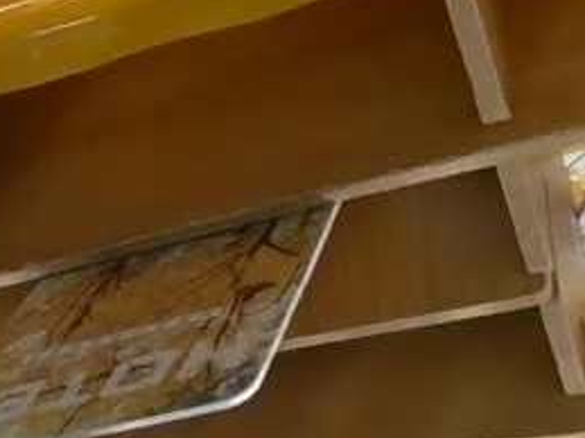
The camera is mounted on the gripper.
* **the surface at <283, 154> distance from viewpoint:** 0.146m
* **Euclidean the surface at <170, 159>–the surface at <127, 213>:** 0.011m
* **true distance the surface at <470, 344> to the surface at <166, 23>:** 0.076m
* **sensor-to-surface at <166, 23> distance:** 0.136m
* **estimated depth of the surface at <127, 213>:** 0.155m
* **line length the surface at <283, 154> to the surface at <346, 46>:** 0.019m
